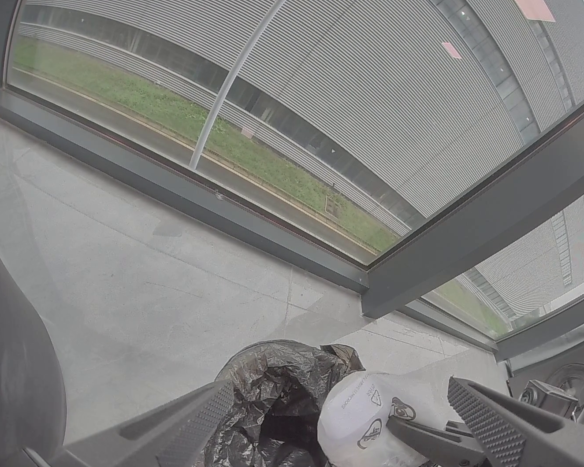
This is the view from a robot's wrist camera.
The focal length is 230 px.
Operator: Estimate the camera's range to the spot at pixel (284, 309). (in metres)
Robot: Approx. 0.541 m.
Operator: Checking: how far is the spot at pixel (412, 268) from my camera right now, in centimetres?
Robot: Approx. 57.7 cm.
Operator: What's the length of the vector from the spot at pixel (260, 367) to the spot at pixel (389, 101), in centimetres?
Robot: Approx. 50.6 cm.
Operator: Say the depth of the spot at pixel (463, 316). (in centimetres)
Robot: Approx. 92.5 cm.
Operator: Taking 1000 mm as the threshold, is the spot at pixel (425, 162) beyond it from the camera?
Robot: No.
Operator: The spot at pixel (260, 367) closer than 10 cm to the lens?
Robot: No.
